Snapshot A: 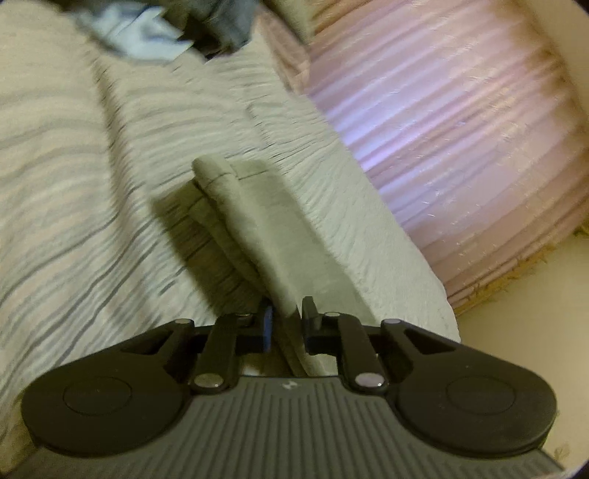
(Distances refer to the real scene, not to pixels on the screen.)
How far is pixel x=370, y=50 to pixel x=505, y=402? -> 63.2 inches
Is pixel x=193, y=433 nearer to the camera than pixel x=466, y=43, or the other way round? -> pixel x=193, y=433
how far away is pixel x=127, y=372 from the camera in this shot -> 2.3 inches
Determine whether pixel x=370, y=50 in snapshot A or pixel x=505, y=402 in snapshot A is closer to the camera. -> pixel x=505, y=402 in snapshot A
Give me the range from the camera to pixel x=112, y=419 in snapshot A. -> 1.6 inches
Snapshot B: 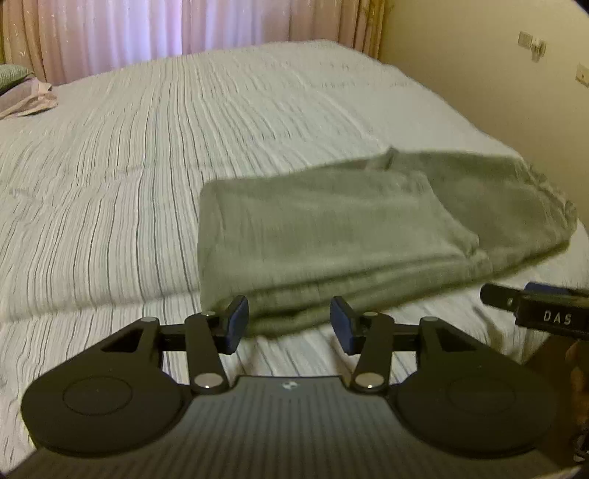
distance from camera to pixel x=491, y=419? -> 1.5 inches
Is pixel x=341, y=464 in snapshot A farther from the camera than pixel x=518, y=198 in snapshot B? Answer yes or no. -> no
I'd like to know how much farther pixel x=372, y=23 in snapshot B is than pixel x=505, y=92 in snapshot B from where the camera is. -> 18.8 inches
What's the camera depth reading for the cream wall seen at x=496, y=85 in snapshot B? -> 39.9 inches
